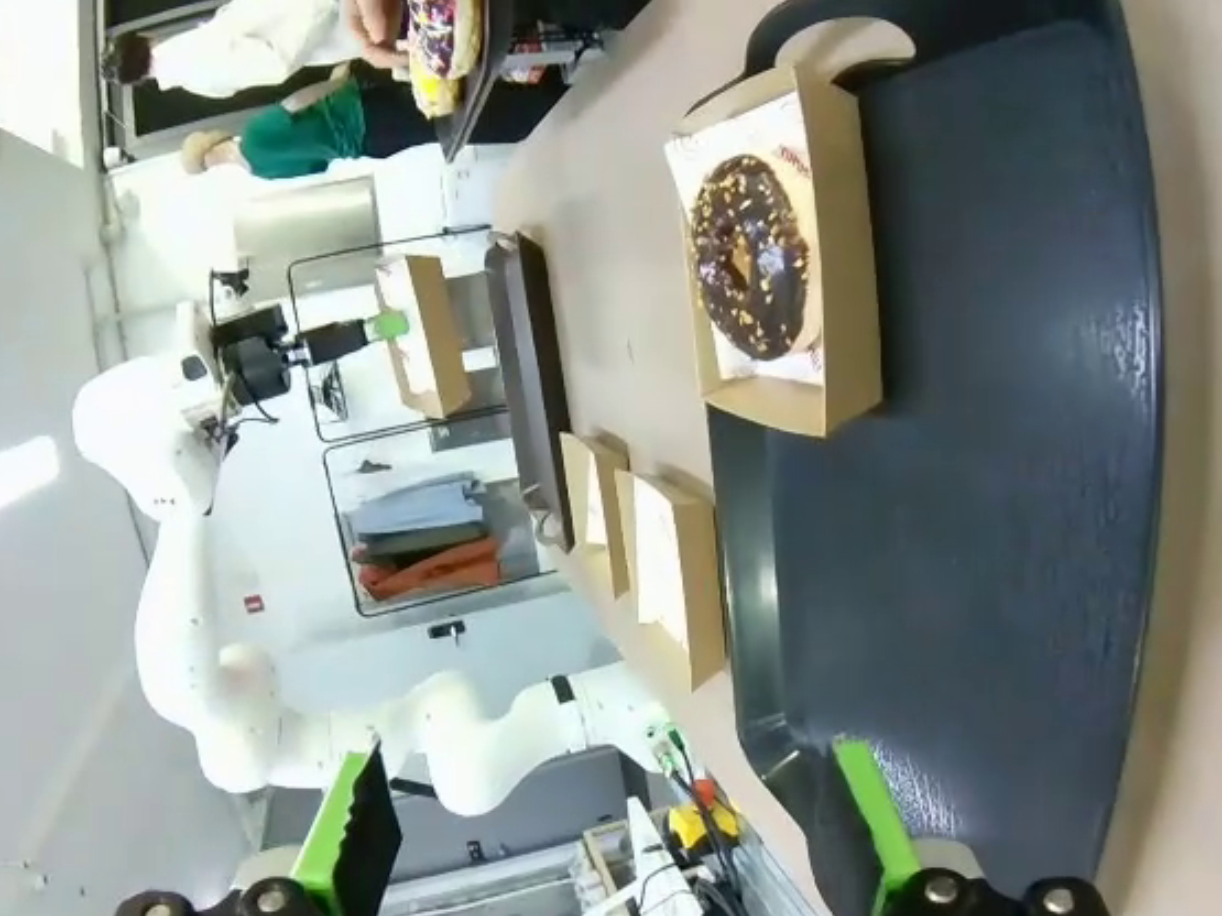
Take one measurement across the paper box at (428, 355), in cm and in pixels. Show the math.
Actual size ≈ 14.3 cm
Endpoints: (409, 255), (441, 417)
Size in the image = √((441 - 409)² + (417 - 255)²) = 165 px
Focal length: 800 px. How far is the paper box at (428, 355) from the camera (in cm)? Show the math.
Depth = focal length × actual size / size in the image = 800 × 14.3 / 165 = 69.3 cm
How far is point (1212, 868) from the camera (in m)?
0.177
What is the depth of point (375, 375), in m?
4.371
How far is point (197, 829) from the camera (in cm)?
365.7
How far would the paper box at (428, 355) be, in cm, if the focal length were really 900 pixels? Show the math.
Depth = focal length × actual size / size in the image = 900 × 14.3 / 165 = 78.0 cm
